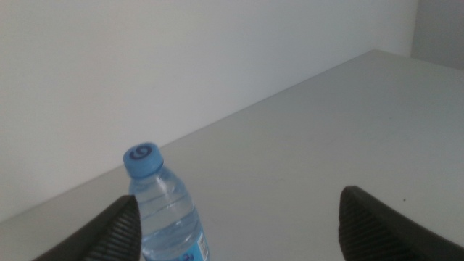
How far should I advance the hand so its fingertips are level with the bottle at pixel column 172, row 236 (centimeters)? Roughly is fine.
The bottle at pixel column 172, row 236: 15 centimeters.
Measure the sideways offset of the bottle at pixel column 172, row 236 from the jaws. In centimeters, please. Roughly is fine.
Looks like 6 centimeters to the left.
